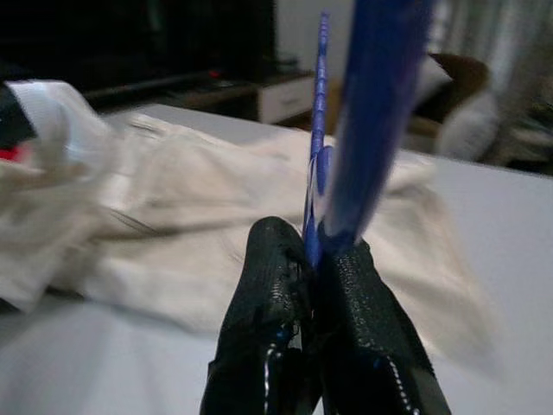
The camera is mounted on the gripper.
In the actual world, the spot at pixel (85,342) is how far from the spot at pixel (283,143)? Answer: Roughly 367 millimetres.
Give the 3D distance separating the spot at pixel (59,172) and the spot at pixel (399,68). Answer: Roughly 308 millimetres.
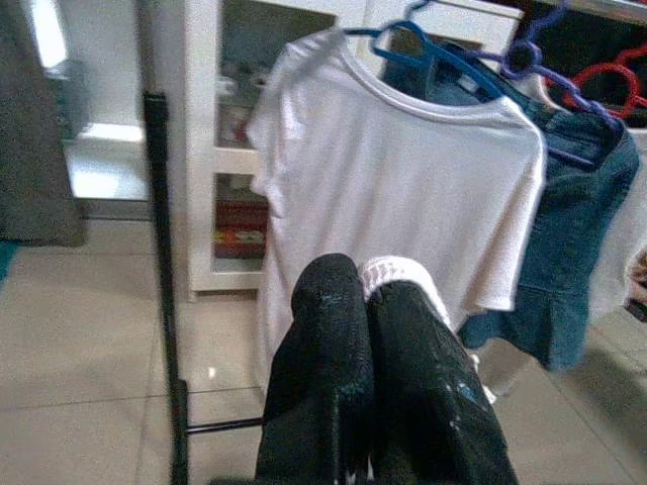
In the actual world, the blue denim garment at pixel (576,232) is how far from the white short-sleeved T-shirt at pixel (404,192)? Answer: Roughly 231 millimetres.
Give the 3D distance separating the white fabric at pixel (388,272) and the spot at pixel (617,187). Answer: Roughly 537 millimetres.
